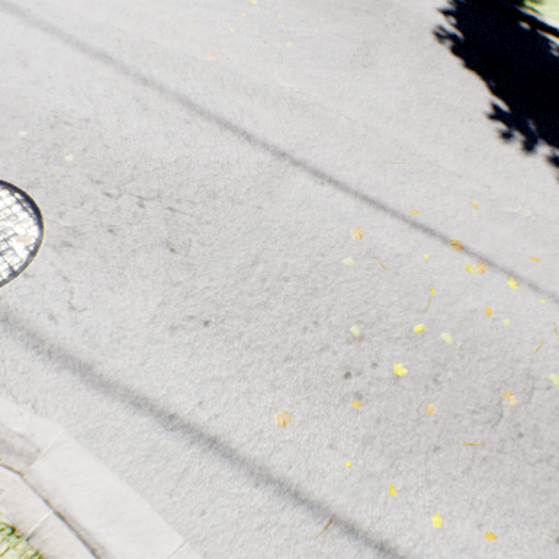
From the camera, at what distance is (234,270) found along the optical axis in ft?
12.7

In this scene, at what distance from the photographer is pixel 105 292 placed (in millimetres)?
3545

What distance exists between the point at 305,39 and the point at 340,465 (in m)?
5.01

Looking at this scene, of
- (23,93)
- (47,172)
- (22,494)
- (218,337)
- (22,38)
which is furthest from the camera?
(22,38)

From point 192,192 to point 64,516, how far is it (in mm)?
2595

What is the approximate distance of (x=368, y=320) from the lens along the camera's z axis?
3877 mm

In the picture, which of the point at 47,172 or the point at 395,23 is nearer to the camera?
the point at 47,172

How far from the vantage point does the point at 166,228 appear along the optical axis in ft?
12.9

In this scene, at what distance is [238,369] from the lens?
3446 mm

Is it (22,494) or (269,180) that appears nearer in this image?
(22,494)

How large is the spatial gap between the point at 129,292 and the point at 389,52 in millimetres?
4765

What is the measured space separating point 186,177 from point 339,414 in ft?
8.01

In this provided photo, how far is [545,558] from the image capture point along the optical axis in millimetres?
3253

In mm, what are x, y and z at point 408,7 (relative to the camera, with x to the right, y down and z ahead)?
(1968, -4150, 6775)

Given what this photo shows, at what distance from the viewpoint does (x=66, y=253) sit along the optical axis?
11.9 feet

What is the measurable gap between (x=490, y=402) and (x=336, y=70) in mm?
4108

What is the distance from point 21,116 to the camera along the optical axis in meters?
4.17

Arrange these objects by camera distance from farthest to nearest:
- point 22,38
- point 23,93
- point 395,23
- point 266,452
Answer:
1. point 395,23
2. point 22,38
3. point 23,93
4. point 266,452

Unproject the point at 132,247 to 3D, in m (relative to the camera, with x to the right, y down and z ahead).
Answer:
(-1.19, -0.27, 3.78)

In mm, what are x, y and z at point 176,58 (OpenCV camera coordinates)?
(-1154, -2479, 5025)

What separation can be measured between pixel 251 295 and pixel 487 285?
2.23m

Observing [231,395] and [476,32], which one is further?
[476,32]

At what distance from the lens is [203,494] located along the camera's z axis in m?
3.01
